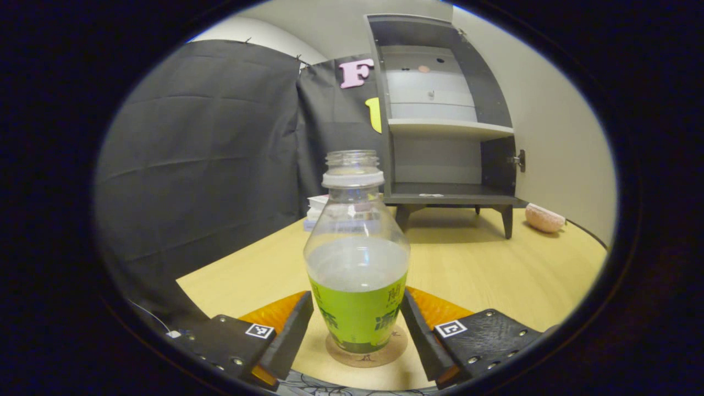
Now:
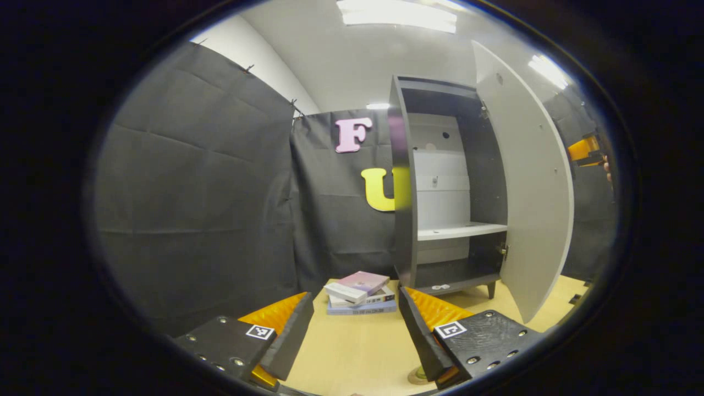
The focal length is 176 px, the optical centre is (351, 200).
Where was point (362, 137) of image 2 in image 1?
[365, 74]
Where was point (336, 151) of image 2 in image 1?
[341, 87]
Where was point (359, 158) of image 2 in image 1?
[364, 91]
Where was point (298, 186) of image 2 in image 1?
[305, 119]
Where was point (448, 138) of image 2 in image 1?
[443, 63]
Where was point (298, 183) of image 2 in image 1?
[305, 117]
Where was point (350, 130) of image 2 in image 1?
[353, 69]
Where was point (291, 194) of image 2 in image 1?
[298, 127]
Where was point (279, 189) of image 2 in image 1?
[285, 122]
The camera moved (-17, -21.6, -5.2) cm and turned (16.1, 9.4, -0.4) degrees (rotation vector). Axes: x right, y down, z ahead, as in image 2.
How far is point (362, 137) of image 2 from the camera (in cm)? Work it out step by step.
In image 1: (365, 74)
Lens distortion: too large to triangulate
Depth by eye ≈ 133.9 cm
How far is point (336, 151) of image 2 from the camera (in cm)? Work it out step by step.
In image 1: (341, 87)
Lens distortion: too large to triangulate
Depth by eye ≈ 131.8 cm
